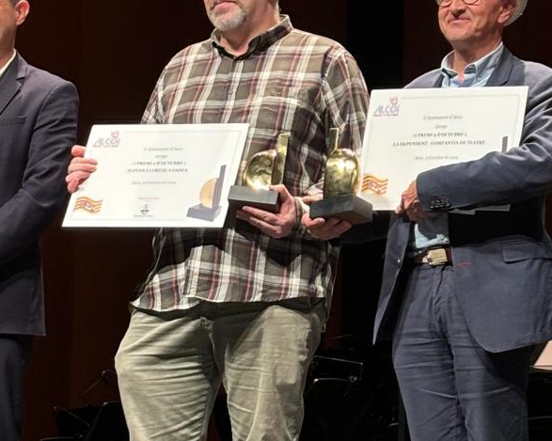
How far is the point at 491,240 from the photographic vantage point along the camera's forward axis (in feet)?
10.2

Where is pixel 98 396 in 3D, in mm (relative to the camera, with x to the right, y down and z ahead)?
(-933, 923, 8284)

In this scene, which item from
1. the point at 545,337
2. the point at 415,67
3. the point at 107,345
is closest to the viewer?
the point at 545,337

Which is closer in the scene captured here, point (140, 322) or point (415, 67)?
point (140, 322)

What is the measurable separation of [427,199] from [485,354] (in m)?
0.32

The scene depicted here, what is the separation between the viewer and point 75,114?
3.55 meters

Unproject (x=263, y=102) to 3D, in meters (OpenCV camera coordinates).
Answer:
(-0.03, -0.25, 3.32)

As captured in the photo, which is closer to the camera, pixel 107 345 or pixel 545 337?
pixel 545 337

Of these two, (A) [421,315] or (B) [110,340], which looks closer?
(A) [421,315]

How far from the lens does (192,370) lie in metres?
3.25

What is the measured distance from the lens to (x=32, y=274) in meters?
3.39

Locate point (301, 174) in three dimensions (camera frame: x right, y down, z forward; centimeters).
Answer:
(5, -10, 330)

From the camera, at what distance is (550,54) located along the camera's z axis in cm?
995

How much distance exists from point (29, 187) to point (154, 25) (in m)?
5.62

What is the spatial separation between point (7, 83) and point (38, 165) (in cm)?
20

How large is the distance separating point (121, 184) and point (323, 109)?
0.46 meters

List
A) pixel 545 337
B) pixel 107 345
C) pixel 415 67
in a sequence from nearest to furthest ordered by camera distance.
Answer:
pixel 545 337 → pixel 107 345 → pixel 415 67

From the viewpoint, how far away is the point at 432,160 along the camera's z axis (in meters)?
3.15

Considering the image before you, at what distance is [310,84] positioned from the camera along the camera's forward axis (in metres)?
3.33

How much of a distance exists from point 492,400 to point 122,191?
0.86m

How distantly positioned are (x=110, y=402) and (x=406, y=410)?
254 centimetres

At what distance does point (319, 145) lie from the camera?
11.0 feet

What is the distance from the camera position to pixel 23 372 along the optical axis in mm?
3375
